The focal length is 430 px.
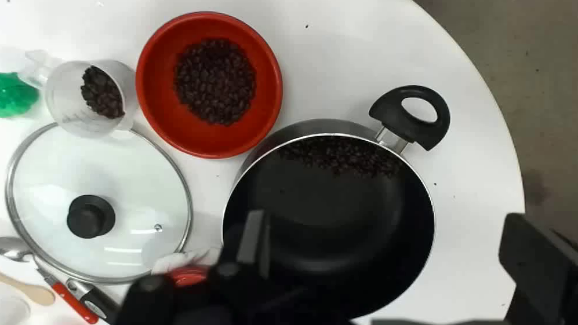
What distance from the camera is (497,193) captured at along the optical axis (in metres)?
0.572

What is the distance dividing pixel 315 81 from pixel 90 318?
1.594ft

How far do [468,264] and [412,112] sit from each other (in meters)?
0.253

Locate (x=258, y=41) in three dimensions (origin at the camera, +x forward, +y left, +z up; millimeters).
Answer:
(423, 30, 118)

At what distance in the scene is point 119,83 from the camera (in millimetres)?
459

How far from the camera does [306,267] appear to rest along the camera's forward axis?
0.582 meters

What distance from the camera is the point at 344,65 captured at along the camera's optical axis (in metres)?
0.521

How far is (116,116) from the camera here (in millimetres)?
524

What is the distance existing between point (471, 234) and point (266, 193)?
0.295 metres

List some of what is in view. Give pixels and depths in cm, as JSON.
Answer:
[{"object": "red bowl", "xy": [201, 139], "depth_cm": 47.8}, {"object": "measuring cup", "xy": [64, 102], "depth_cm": 53.7}]

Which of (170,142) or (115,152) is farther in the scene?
(115,152)

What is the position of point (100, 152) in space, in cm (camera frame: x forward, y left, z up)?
(56.0, 24.4, 1.2)

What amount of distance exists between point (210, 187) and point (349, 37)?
0.264 metres

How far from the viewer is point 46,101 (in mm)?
530

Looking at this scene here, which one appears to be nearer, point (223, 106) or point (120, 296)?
point (223, 106)

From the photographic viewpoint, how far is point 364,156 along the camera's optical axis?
0.534m

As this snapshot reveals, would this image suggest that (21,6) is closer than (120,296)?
Yes

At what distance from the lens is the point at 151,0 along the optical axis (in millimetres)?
500
